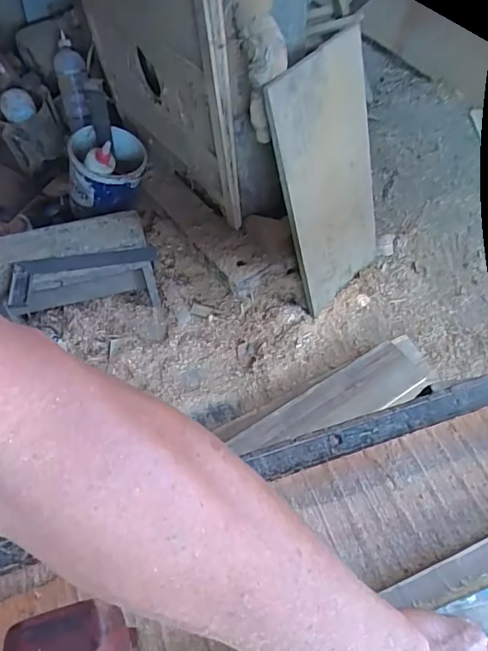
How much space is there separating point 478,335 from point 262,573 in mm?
1080

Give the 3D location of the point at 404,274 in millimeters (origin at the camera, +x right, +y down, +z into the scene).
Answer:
(398, -127, 1222)

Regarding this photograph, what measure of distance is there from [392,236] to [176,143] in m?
0.59

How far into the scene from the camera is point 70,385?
15.3 centimetres

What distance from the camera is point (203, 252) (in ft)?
3.85

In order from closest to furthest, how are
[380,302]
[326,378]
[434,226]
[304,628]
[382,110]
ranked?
[304,628], [326,378], [380,302], [434,226], [382,110]

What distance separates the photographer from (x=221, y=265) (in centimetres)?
112.0

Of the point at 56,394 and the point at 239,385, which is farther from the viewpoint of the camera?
the point at 239,385

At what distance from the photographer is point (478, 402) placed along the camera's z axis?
1.747ft

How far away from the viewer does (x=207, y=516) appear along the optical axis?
0.17 m

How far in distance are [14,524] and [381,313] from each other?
1.10 meters

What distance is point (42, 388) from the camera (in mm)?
147

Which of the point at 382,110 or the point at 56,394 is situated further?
the point at 382,110

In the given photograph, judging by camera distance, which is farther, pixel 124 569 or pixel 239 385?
pixel 239 385

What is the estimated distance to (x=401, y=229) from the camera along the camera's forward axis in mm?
1307

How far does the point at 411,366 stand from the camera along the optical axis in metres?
1.04

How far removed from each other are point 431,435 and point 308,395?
21.31 inches

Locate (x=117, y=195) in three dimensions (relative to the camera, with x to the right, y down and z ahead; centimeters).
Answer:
(-30.7, -31.6, 119.2)

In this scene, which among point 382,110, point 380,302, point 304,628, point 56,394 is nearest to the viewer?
point 56,394

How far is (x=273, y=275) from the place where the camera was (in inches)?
45.02

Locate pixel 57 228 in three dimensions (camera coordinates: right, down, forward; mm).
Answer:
(-443, -229, 1166)

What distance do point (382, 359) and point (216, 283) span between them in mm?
424

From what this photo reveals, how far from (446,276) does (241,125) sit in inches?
25.40
